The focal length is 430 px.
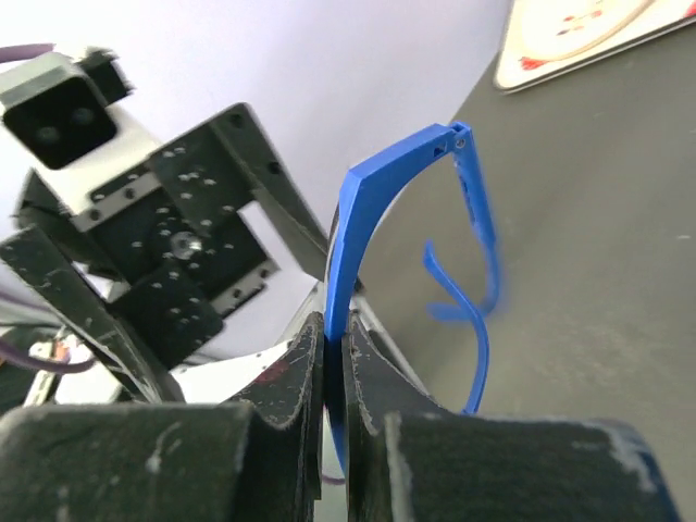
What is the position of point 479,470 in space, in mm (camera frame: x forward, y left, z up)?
(31, -10, -15)

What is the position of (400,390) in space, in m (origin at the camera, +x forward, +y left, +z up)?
(0.083, -0.010, -0.025)

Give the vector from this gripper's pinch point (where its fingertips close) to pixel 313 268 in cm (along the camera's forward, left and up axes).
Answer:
(8.3, 1.5, 1.8)

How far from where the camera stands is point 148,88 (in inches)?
22.67

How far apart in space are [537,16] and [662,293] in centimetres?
44.6

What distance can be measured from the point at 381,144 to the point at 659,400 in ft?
1.743

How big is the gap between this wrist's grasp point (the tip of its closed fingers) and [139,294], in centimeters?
12.8

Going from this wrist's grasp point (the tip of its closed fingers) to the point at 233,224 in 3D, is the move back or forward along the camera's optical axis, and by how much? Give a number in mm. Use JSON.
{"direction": "forward", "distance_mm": 101}

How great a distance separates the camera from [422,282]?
0.599 metres

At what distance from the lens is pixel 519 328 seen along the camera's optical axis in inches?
17.83

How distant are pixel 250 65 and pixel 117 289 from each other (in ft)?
1.573

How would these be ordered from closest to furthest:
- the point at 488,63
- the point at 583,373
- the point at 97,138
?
the point at 97,138
the point at 583,373
the point at 488,63

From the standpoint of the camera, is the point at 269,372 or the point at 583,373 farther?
the point at 583,373

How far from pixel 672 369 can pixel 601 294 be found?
8.7cm

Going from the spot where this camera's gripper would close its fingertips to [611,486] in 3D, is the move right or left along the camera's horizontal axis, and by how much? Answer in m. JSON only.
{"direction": "right", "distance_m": 0.023}

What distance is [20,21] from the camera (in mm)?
502

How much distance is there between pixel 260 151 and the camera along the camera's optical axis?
224 millimetres

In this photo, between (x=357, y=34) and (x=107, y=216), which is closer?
(x=107, y=216)

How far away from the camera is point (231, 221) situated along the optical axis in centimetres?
24.9

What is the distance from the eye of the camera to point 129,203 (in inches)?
8.84

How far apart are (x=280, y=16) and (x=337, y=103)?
144mm

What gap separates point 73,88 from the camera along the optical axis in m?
0.194

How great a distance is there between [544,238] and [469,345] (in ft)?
0.481

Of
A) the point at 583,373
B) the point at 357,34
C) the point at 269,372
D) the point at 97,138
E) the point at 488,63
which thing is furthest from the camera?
the point at 488,63

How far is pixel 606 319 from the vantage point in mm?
386

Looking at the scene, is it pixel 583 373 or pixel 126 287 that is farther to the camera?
pixel 583 373

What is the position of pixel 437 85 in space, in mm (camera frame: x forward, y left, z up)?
(698, -148, 295)
